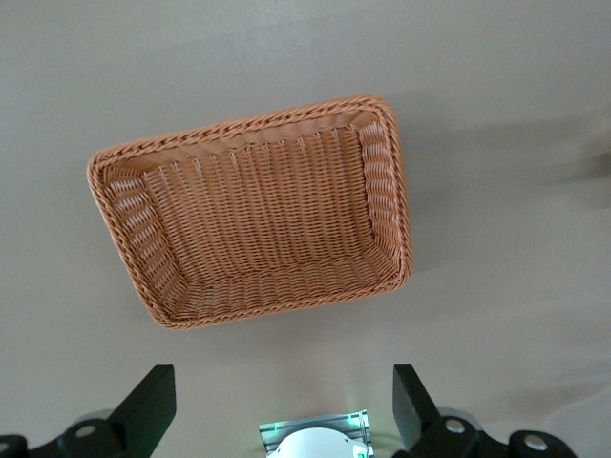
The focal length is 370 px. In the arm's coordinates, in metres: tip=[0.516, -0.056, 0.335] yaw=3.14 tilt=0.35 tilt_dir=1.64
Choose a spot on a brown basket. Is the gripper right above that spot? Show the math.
Brown basket: pixel (274, 212)
Spot straight below the gripper: (292, 172)
Error right in the image ≈ -0.025 m
Error up in the image ≈ -0.053 m
Image right, in the arm's axes = (cos(yaw), sin(yaw)) = (cos(3.14), sin(3.14)) = (-1.000, 0.002)
Image up, in the arm's axes = (-sin(yaw), cos(yaw)) = (-0.002, -1.000)
Move = error right · image right + error up · image up = -0.025 · (-1.000, 0.002) + (-0.053) · (-0.002, -1.000) = (0.025, 0.053) m
New position = tip + move = (0.516, -0.056) + (0.025, 0.053) = (0.541, -0.003) m
Distance to move = √(0.025² + 0.053²) = 0.059 m
Lined up (within 0.02 m)? 0.059 ≥ 0.02, so no
